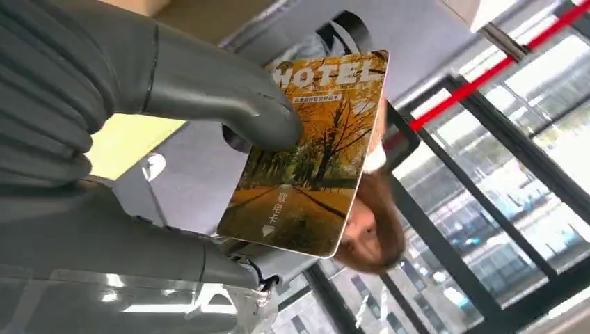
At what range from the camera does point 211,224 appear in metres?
3.616

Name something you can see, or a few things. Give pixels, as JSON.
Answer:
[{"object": "card", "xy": [313, 154]}]
